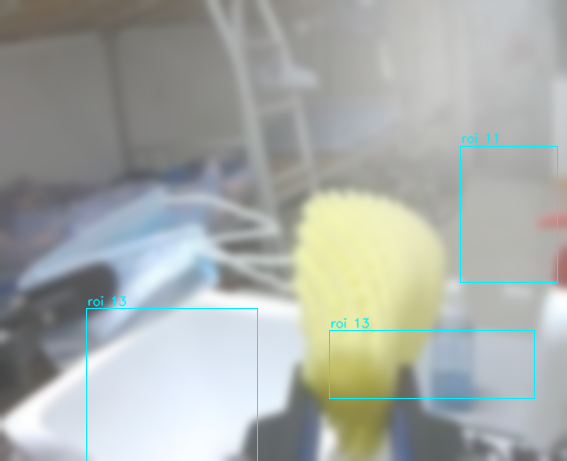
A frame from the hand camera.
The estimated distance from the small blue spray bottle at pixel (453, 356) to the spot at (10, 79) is 2412 millimetres.
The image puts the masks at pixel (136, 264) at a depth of 198 millimetres.
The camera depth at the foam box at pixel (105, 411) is 263 millimetres.
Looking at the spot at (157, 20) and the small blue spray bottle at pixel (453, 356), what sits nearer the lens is the small blue spray bottle at pixel (453, 356).
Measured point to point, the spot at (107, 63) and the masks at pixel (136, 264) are 2693 millimetres apart.
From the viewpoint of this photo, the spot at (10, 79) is 2017 millimetres away.
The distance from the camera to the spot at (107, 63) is 2509 millimetres.
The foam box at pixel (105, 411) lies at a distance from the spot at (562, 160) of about 3844 millimetres.
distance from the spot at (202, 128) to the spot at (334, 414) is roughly 3231 millimetres
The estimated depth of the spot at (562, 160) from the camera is 3265 millimetres.
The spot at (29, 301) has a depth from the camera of 153 millimetres.
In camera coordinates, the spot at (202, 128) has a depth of 3196 millimetres.
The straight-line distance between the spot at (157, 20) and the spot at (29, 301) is 2781 millimetres.
